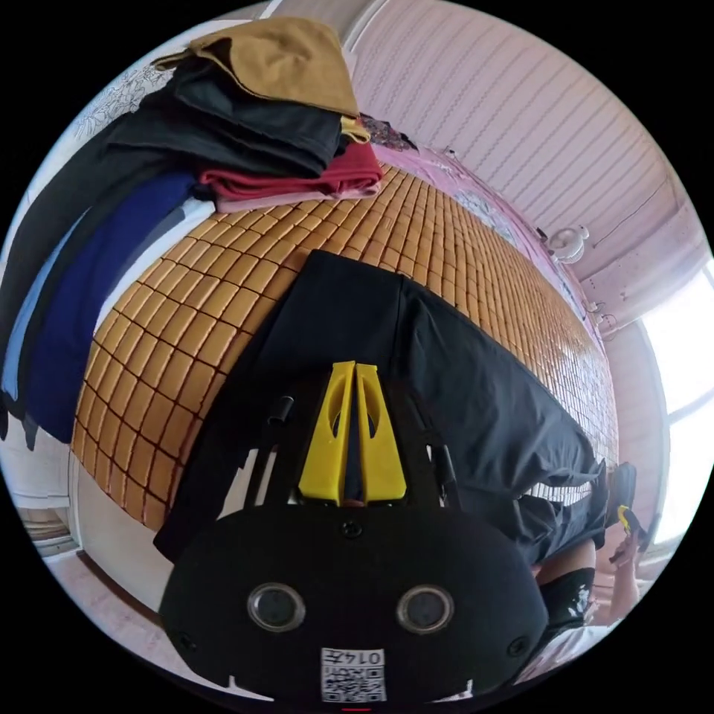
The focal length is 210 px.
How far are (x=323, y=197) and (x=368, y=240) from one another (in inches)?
4.20

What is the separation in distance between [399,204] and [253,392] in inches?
16.30

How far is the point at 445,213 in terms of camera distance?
15.78 inches

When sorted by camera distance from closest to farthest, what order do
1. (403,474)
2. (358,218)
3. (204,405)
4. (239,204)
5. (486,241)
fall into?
(403,474) → (204,405) → (239,204) → (358,218) → (486,241)

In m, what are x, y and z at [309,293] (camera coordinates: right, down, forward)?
(-0.050, -0.068, 0.192)

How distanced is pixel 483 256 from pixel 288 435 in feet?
1.64

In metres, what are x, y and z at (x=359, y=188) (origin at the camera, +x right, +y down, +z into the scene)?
(-0.003, -0.251, 0.238)

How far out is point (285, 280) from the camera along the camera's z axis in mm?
193

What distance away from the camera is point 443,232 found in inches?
13.85

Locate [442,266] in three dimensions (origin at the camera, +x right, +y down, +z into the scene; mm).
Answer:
(130, -154, 298)

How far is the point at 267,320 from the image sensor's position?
17.3 centimetres

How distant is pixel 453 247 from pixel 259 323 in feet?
1.19

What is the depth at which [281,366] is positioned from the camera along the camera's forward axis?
0.17m

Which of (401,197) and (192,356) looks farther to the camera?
(401,197)

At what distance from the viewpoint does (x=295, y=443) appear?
7.3cm

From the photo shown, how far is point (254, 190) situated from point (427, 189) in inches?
19.19

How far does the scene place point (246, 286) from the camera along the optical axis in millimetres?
178

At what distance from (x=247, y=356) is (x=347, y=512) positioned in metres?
0.15

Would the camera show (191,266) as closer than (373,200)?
Yes

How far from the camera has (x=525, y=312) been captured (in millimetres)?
370

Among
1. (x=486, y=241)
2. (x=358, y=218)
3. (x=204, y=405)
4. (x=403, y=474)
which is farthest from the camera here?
(x=486, y=241)

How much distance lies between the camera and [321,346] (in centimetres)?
18.6

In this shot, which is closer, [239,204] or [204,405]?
[204,405]
